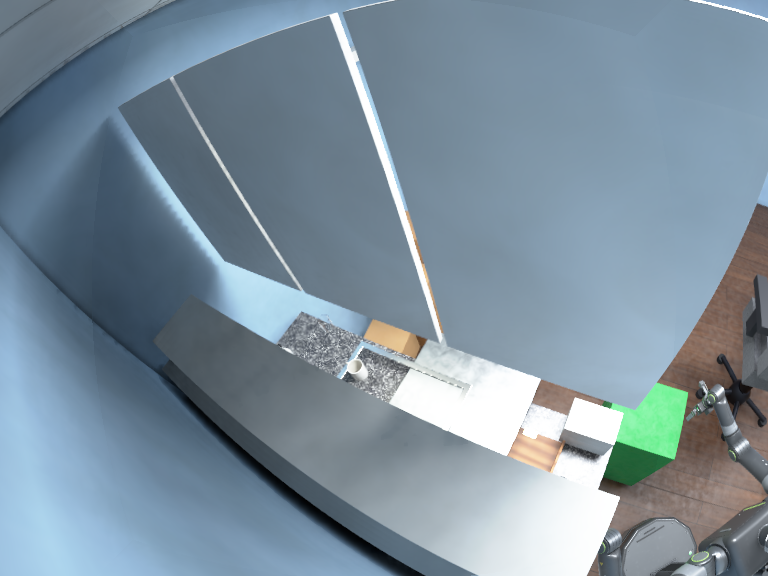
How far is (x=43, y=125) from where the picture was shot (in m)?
0.90

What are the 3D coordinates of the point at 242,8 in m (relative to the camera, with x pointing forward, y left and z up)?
(1.417, 0.717, 1.416)

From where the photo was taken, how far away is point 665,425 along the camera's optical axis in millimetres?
1391

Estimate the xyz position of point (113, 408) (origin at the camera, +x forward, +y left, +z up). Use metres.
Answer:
(0.586, 0.546, -0.243)

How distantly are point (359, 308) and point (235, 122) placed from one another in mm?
695

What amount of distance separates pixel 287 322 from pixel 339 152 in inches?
71.51

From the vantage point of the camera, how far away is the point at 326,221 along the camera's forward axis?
0.91m

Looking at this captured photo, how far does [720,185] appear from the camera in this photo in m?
0.32

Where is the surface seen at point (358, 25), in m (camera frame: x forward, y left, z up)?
(0.437, 0.036, 0.373)

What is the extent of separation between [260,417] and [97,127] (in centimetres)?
131.4

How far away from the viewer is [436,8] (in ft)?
1.20

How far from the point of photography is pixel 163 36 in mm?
1173

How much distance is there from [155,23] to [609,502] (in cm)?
230.0

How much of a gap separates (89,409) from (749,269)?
4434mm

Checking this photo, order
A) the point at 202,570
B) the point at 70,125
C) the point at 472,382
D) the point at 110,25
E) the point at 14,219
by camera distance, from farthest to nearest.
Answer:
the point at 472,382
the point at 70,125
the point at 14,219
the point at 110,25
the point at 202,570

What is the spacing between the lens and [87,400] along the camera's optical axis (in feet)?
1.62

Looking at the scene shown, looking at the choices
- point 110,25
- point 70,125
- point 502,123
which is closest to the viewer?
point 502,123

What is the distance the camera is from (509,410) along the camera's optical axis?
150.0 centimetres

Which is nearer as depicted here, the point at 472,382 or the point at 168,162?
the point at 168,162

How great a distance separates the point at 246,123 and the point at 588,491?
3.862 ft

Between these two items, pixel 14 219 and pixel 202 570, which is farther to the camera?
pixel 14 219

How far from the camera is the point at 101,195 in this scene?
1206mm

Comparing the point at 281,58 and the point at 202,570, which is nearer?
the point at 202,570
